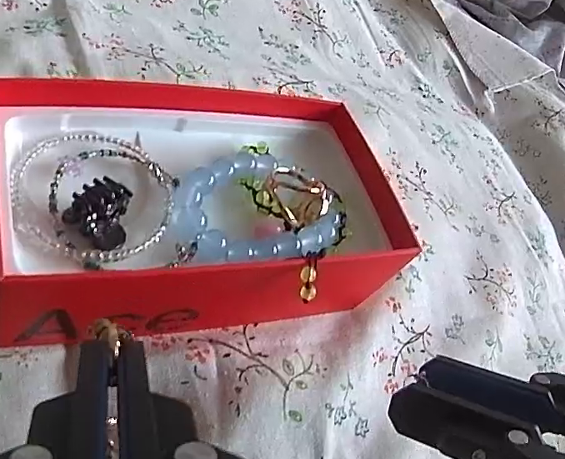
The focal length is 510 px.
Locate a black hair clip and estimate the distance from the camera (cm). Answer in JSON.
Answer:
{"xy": [95, 209], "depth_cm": 16.9}

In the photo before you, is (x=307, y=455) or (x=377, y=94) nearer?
(x=307, y=455)

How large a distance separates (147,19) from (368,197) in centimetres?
22.1

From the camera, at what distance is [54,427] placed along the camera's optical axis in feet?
0.27

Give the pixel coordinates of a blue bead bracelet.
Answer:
(220, 239)

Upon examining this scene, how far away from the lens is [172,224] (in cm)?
19.2

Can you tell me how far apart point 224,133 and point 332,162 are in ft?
0.19

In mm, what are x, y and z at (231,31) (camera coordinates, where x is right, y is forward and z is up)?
(-35, 399, 161)

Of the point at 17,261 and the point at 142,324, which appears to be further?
the point at 142,324

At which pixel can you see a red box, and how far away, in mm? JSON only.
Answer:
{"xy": [213, 301], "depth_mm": 192}

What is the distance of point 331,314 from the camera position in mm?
256

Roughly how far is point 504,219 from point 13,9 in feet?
1.36

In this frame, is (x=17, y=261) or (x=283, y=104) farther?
(x=283, y=104)

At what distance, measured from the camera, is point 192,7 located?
39.1 centimetres

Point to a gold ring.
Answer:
(299,196)

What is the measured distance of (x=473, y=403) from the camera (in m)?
0.15

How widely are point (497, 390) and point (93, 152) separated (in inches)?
7.14

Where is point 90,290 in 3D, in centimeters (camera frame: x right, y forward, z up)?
(-5.9, 15.1, -1.9)

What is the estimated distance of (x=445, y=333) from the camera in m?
0.30

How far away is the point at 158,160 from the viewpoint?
0.21m

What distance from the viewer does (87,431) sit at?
0.08 m
